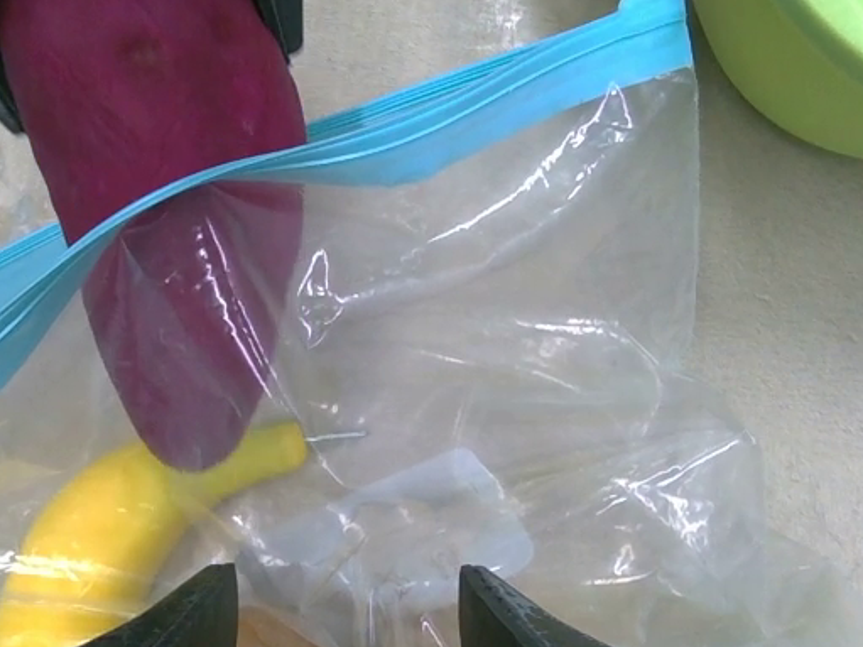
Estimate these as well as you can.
If this photo were mirrored left to right, would the yellow banana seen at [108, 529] end up on the right half?
Answer:
Yes
Sweeping left in the camera image, does the gripper travel away from or toward the yellow banana?
Answer:
Toward
